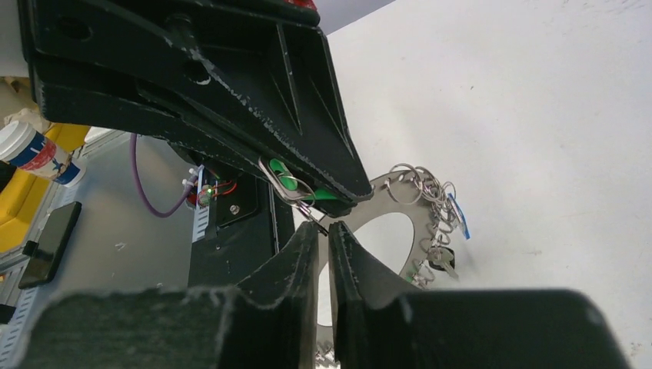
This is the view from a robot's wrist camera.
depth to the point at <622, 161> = 30.2 cm
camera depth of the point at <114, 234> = 57.9 cm
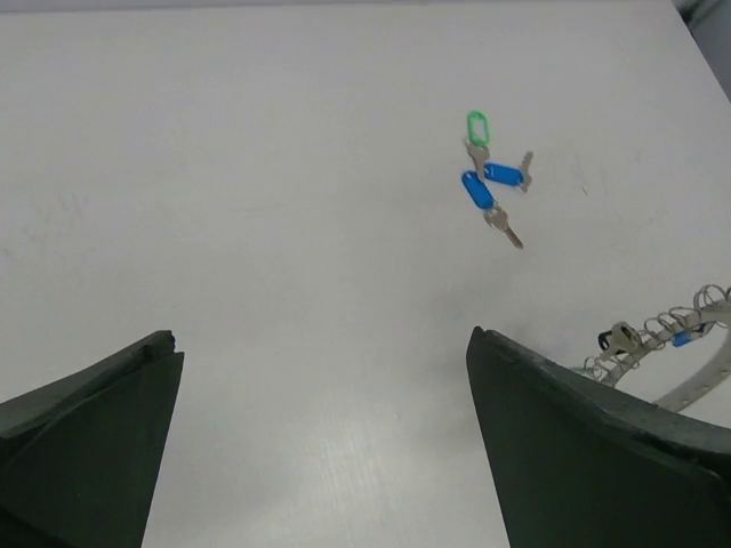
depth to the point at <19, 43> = 49.2 cm
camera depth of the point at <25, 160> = 45.0 cm
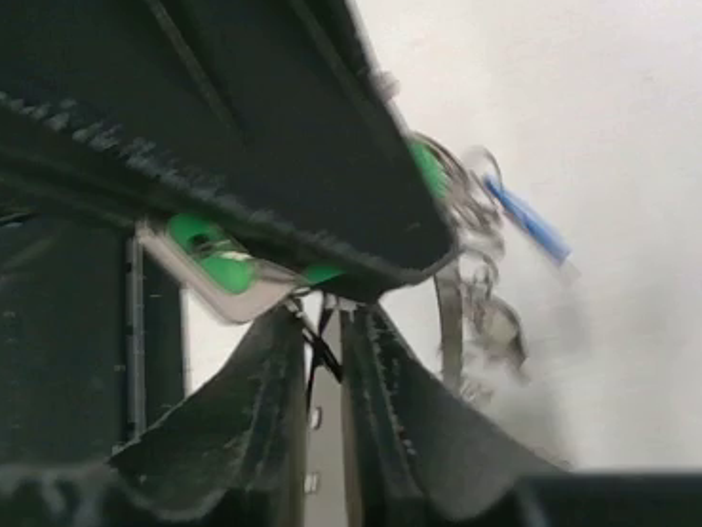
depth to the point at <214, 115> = 11.1 cm
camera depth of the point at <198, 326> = 39.8 cm
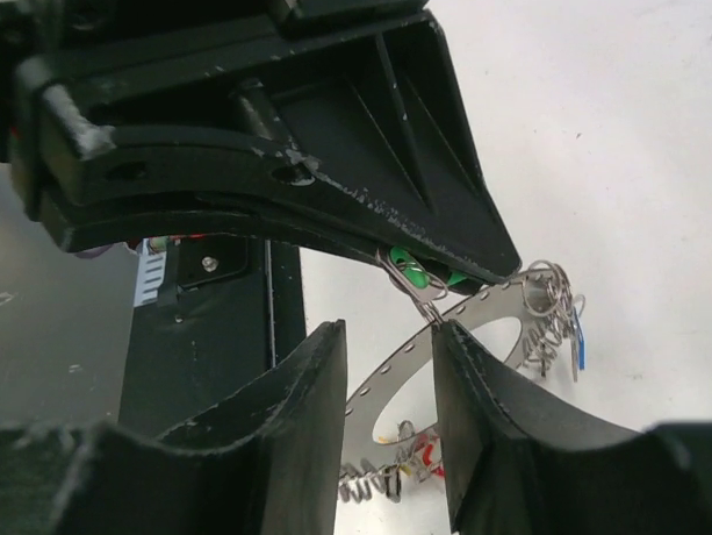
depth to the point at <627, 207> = 39.7 cm
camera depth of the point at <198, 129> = 9.3 cm
